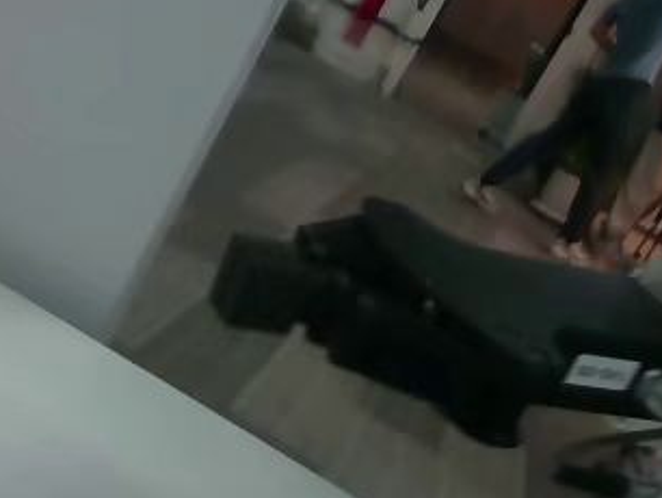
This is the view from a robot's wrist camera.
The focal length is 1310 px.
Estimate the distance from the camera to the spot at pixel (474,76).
6.92 m or so.
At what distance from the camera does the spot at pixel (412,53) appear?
The spot at pixel (412,53) sits about 6.92 m away.
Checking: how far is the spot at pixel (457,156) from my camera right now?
Its depth is about 6.96 m.
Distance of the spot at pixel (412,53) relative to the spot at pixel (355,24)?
Around 0.32 m, point to point.
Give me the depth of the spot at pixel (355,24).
Roughly 6.90 m from the viewpoint.
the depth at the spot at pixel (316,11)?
I'd say 6.90 m.
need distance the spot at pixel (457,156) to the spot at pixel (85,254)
Best guess: 6.31 m.
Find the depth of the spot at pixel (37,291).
Around 0.72 m.
